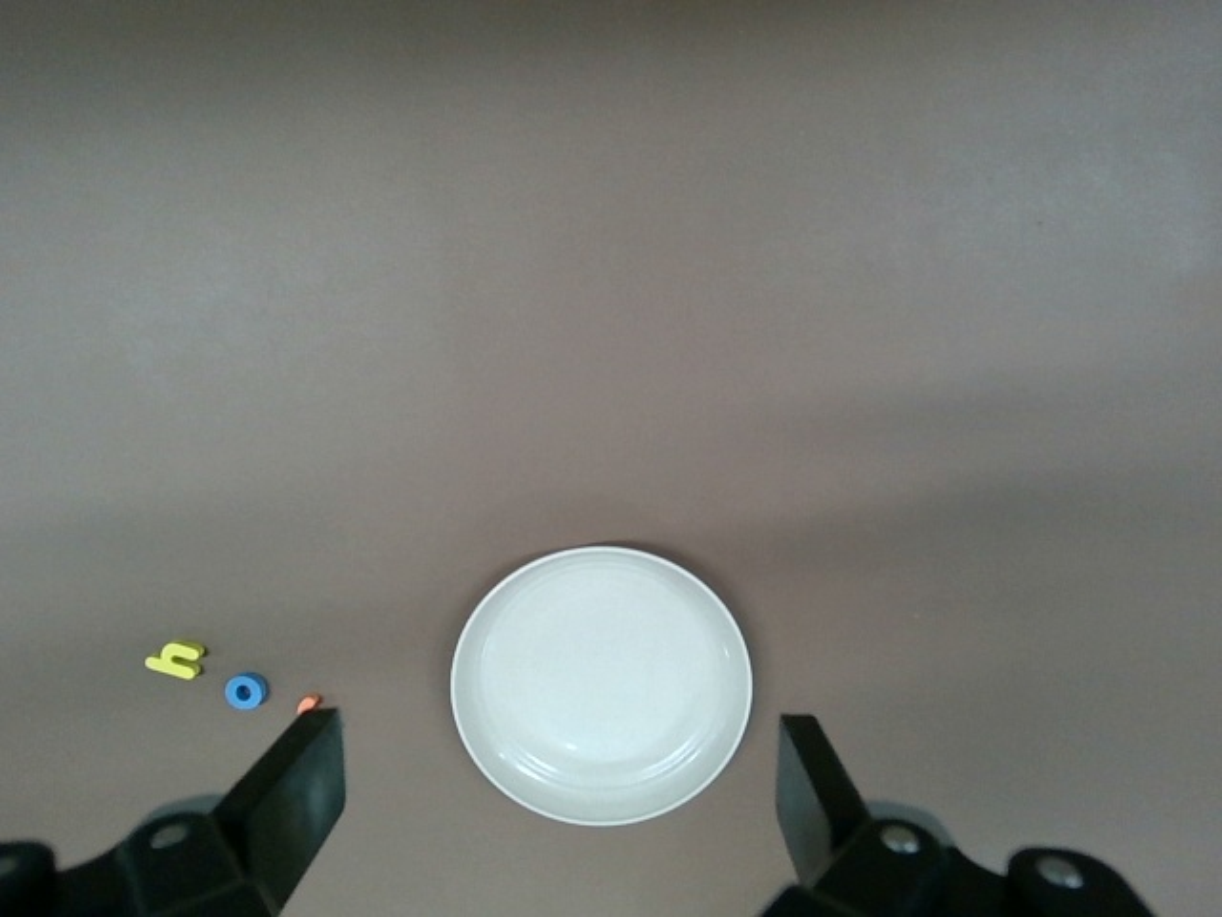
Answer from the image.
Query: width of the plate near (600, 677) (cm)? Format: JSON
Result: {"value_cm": 20}
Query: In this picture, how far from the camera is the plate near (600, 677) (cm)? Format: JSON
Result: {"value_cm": 51}
